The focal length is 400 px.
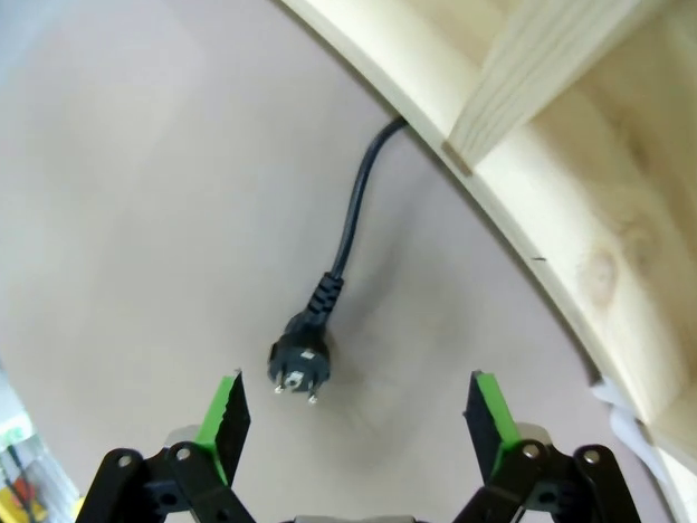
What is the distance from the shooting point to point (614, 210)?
166mm

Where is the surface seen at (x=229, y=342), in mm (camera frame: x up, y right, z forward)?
(-52, -77, 251)

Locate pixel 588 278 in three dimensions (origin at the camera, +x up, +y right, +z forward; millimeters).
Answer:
(-7, 112, 166)

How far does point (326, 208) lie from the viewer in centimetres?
24.7

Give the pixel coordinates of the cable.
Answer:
(351, 226)

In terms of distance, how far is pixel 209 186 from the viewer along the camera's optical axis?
0.833 ft

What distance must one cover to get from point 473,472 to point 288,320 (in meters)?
0.159

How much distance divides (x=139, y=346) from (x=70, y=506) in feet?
1.427

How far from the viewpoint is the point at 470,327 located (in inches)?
9.34

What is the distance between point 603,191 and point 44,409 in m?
0.437

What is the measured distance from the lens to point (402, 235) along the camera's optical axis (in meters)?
0.242

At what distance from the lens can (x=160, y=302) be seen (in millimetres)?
256

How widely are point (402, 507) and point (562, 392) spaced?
5.23 inches

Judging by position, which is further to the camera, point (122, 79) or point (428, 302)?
point (122, 79)

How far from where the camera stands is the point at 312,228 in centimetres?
24.7

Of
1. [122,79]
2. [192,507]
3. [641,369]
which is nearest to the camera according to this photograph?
[192,507]

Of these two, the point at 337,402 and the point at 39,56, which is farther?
the point at 39,56

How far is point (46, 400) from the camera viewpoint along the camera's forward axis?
10.52 inches
